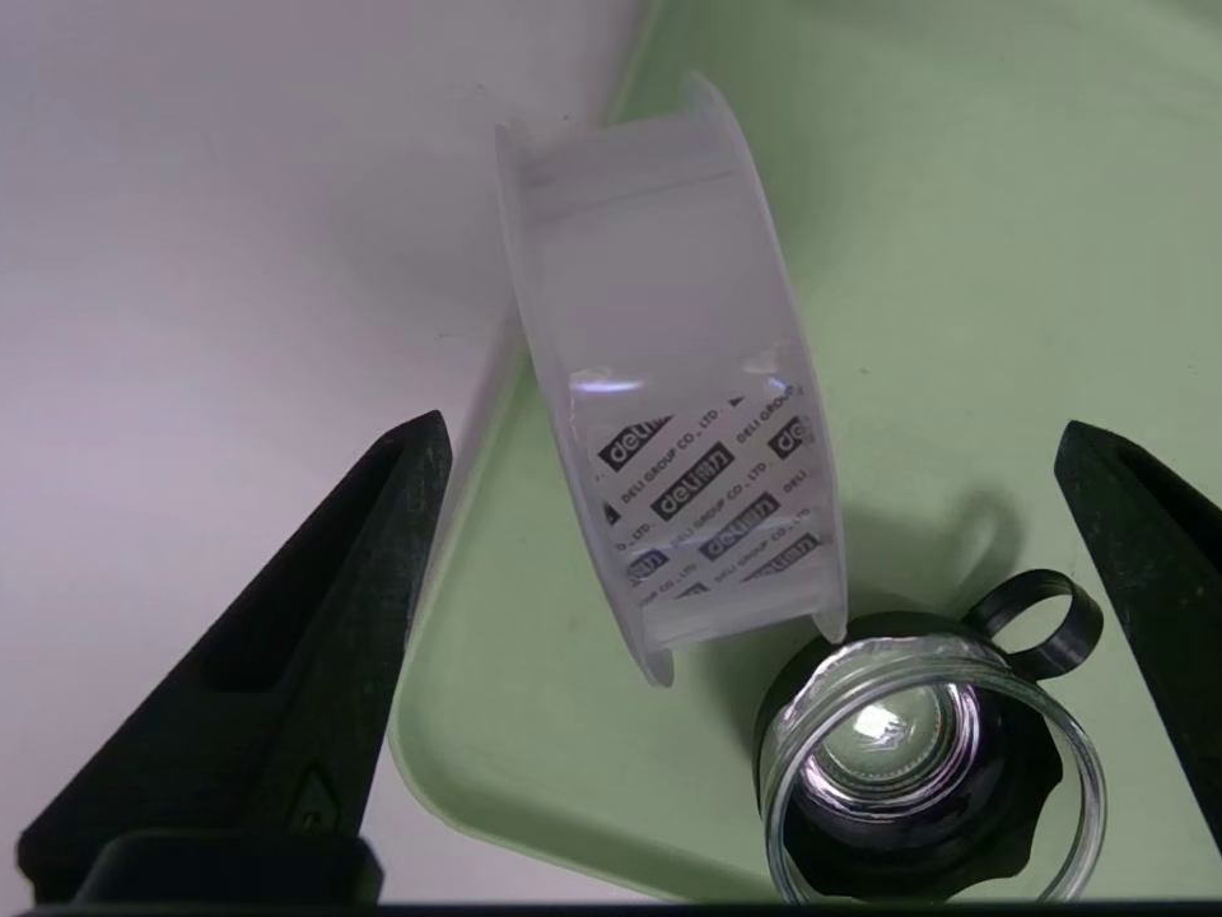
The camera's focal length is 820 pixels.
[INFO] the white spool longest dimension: 8.2 cm
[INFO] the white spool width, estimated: 3.6 cm
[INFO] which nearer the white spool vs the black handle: the white spool
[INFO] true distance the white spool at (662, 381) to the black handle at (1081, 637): 13.0 cm
